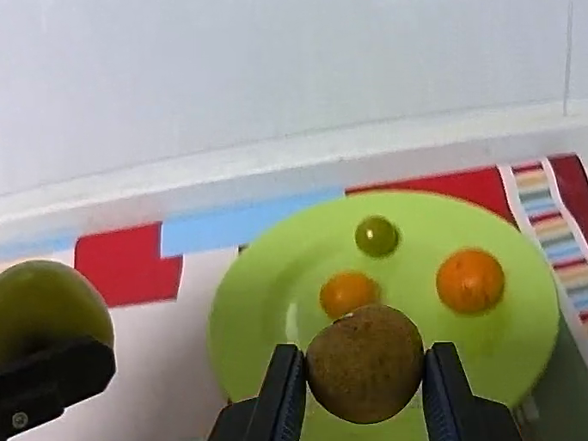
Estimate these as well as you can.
Verify: width of the smaller orange near column 468, row 278 > 70 mm? (Y/N)
N
The smaller orange near column 468, row 278 from the small tan fruit near column 367, row 359, distance?
209 mm
